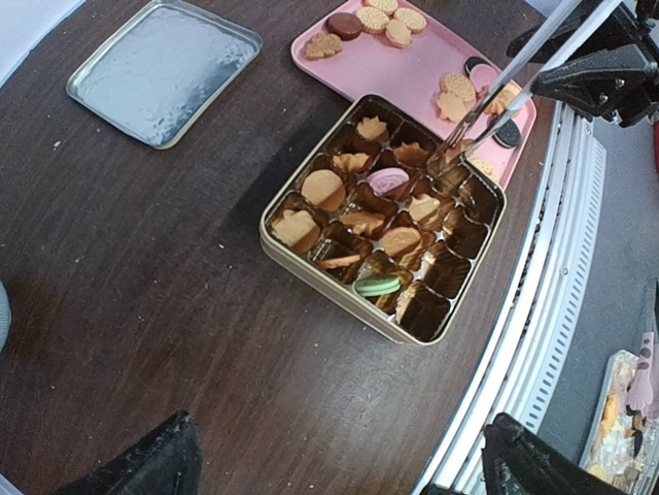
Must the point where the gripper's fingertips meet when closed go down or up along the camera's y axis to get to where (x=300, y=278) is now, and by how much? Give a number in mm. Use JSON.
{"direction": "up", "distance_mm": 34}

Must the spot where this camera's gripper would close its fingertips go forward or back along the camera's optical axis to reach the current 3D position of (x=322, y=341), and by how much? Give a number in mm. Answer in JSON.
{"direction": "forward", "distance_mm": 222}

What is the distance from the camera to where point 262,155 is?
1.097 ft

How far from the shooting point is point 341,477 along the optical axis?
29.4 centimetres

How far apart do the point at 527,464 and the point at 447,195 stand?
0.927 feet

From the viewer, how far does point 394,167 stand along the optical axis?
1.040 ft

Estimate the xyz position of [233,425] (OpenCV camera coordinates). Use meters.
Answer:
(-0.097, 0.153, 0.283)

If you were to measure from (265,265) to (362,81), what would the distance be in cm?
24.1

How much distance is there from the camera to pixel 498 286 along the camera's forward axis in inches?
14.45

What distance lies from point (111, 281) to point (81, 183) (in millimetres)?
113

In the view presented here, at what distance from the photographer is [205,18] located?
34.8 cm

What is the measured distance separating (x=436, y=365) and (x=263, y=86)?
0.353 m

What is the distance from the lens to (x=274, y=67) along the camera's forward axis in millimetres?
356

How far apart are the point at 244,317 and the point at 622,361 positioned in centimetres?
51.3

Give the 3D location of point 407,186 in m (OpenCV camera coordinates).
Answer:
(0.063, -0.066, 0.311)

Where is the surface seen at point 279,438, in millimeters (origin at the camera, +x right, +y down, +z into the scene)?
(-55, 167, 290)

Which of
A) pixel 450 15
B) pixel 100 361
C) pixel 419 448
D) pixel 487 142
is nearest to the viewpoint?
pixel 100 361

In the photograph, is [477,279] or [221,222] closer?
[221,222]

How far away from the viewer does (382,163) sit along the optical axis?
12.36 inches

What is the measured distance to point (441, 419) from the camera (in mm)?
325

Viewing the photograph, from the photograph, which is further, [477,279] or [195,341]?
[477,279]

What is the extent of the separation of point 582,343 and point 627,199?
0.293 metres

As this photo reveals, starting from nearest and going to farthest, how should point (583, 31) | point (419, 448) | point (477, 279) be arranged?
point (583, 31) < point (419, 448) < point (477, 279)

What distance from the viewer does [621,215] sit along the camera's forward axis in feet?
1.462

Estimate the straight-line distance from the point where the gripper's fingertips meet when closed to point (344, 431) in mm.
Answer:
239

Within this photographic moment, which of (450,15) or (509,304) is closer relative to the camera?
(509,304)

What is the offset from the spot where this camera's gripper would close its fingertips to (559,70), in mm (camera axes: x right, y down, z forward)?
(126, -160, 58)
